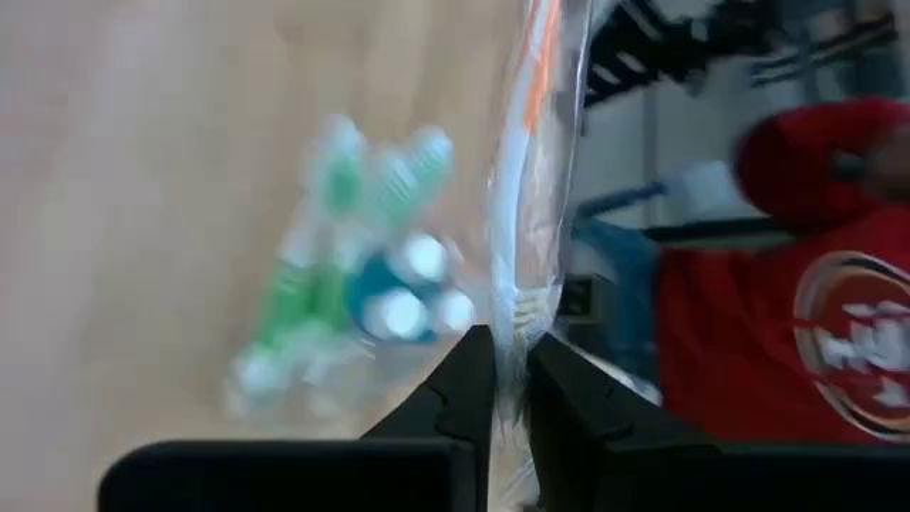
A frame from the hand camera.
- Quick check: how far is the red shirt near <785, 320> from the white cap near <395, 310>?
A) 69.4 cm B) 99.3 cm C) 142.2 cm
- A
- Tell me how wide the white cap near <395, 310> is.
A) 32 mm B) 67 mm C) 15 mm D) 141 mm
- A
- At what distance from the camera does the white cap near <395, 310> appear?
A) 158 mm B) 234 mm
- B
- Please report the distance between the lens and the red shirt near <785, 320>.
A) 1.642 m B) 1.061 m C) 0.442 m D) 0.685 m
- D
